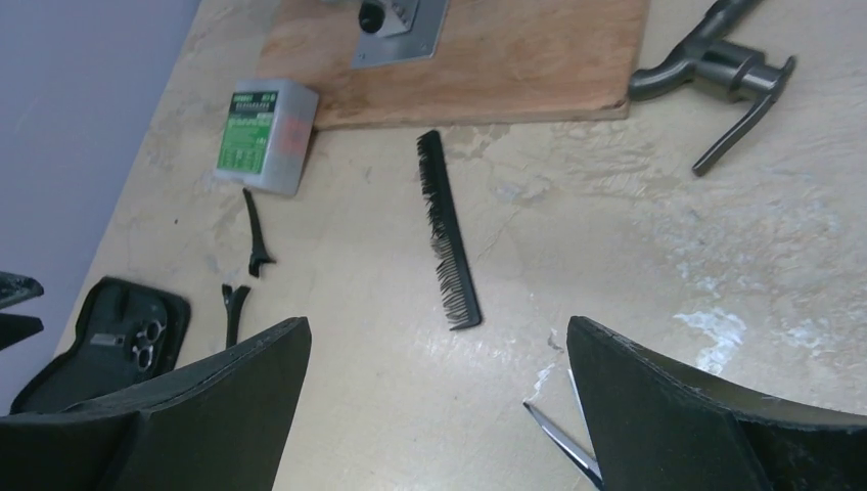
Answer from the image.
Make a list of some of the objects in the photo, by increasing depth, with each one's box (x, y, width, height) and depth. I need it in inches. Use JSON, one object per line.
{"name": "black plastic part", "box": [692, 55, 104, 122], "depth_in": 9.4}
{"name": "dark grey metal clamp", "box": [629, 0, 167, 177], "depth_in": 9.6}
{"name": "metal tweezers", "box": [523, 370, 81, 121], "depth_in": 9.9}
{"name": "black plastic part", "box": [629, 0, 133, 100], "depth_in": 11.1}
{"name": "black plastic part", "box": [0, 271, 44, 39], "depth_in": 11.5}
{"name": "black comb", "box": [418, 130, 65, 200], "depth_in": 12.5}
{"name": "wooden board", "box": [257, 0, 392, 129], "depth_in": 14.0}
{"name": "black plastic part", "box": [0, 314, 44, 37], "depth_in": 14.0}
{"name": "metal bracket", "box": [352, 0, 97, 69], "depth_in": 15.7}
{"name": "white plastic box", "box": [215, 79, 104, 117], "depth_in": 16.3}
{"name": "black plastic part", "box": [242, 188, 33, 90], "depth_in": 16.9}
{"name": "black plastic part", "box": [222, 284, 28, 65], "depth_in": 17.0}
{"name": "black plastic part", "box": [10, 277, 180, 136], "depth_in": 20.5}

